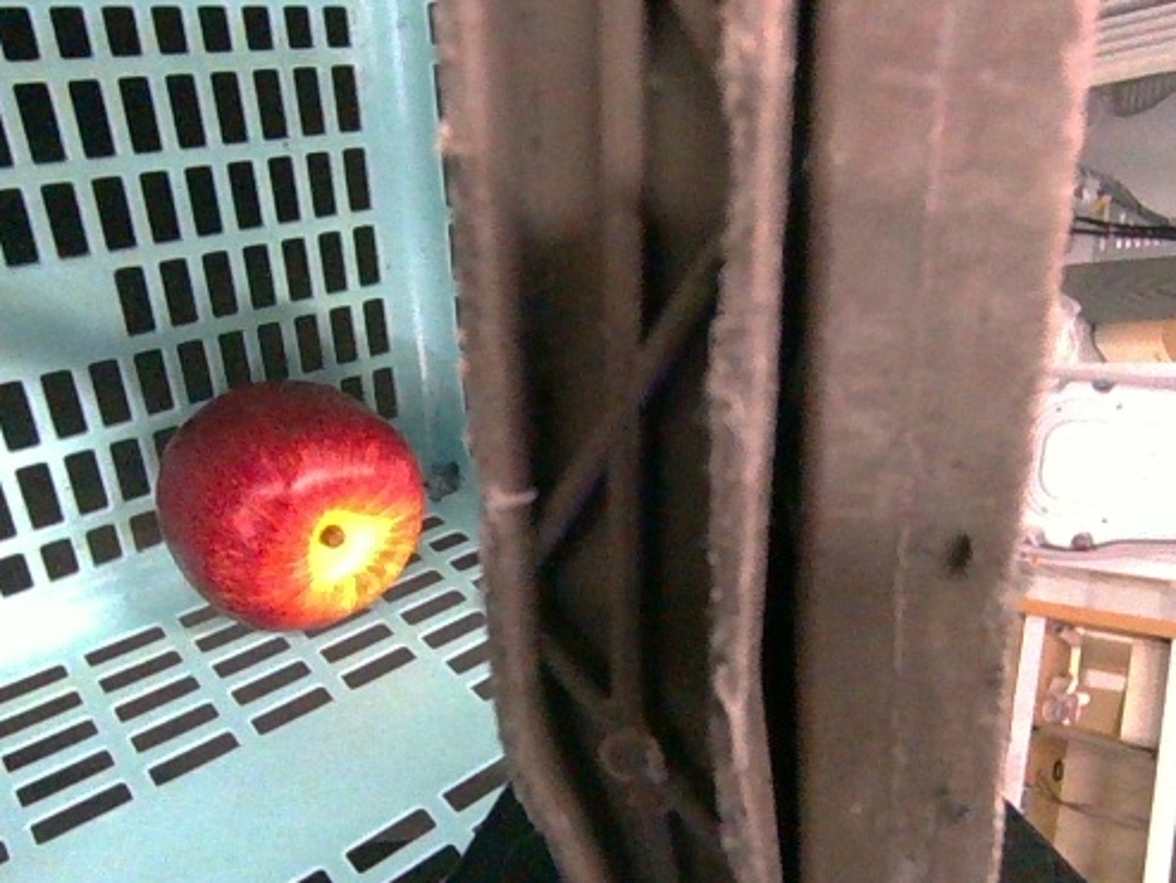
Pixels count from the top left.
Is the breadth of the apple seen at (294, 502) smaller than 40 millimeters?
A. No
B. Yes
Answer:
A.
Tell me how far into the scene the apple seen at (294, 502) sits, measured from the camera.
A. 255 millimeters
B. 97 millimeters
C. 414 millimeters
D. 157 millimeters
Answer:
A.
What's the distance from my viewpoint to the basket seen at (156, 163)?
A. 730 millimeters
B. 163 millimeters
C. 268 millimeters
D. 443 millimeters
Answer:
C.
